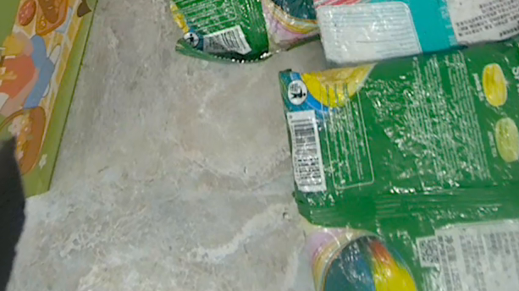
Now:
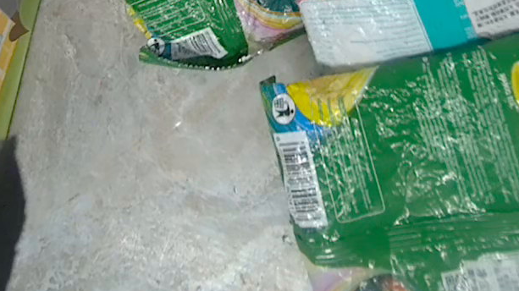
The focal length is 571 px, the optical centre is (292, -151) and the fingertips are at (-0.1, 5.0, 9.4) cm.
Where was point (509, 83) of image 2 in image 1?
[480, 81]
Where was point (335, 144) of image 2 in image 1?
[338, 123]
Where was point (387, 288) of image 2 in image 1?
[370, 247]
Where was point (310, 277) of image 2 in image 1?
[305, 245]
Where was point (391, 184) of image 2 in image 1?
[380, 159]
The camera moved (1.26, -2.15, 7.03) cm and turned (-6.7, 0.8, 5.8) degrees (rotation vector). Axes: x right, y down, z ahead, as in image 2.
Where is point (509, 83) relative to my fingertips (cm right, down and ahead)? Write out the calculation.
Same point in image 1: (480, 81)
Lens distortion: small
Without the rotation = (480, 81) rotated by (6.7, -0.8, -5.8) degrees = (483, -13)
Disparity in y = -13 − 83 = -96 px
Pixels from centre = -13 − (-151) = 138 px
Depth = (focal length × move down − pixels from centre × move ahead) ÷ disparity = (571 × (-2.15) − 138 × 7.03) ÷ (-96) = (-1227.65 − 970.14) ÷ (-96) = -2197.79 ÷ (-96) = 22.9 cm
Right of the camera ≈ 8.8 cm
Down from the camera ≈ 8.9 cm
From the fingertips = (right, down, depth) − fingertips = (8.8, 8.9, 22.9) − (-0.1, 5.0, 9.4) = (8.9, 3.9, 13.5) cm
Between the fingers? no
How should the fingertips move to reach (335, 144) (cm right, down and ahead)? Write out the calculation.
Same point in image 1: (338, 123)
Lens distortion: small
Without the rotation = (338, 123) rotated by (6.7, -0.8, -5.8) degrees = (351, 39)
Disparity in y = 39 − 144 = -105 px
Pixels from centre = 39 − (-151) = 190 px
Depth = (focal length × move down − pixels from centre × move ahead) ÷ disparity = (571 × (-2.15) − 190 × 7.03) ÷ (-105) = (-1227.65 − 1335.7) ÷ (-105) = -2563.35 ÷ (-105) = 24.4 cm
Right of the camera ≈ 1.9 cm
Down from the camera ≈ 11.9 cm
From the fingertips = (right, down, depth) − fingertips = (1.9, 11.9, 24.4) − (-0.1, 5.0, 9.4) = (2.0, 6.9, 15.0) cm
Between the fingers? no
